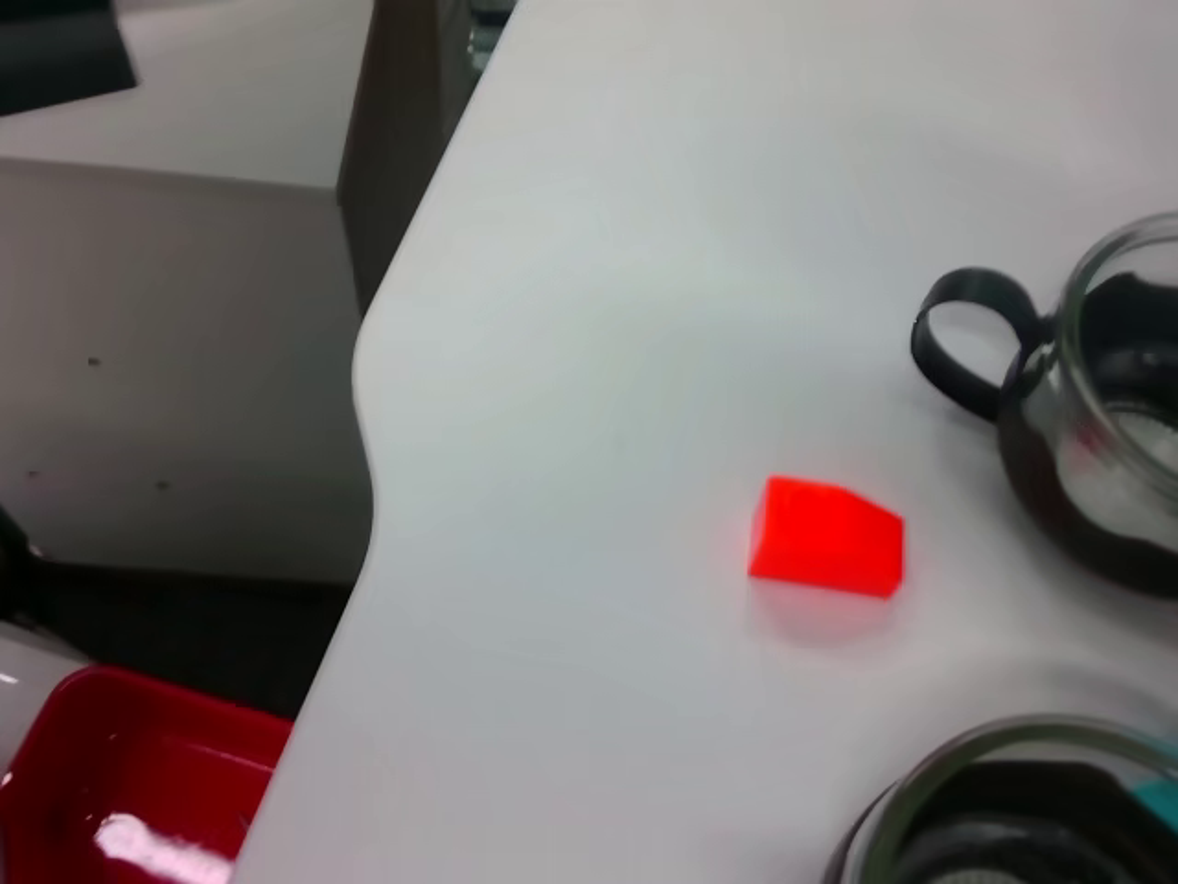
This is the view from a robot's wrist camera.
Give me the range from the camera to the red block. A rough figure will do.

~0.23 m

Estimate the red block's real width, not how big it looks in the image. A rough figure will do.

~0.03 m

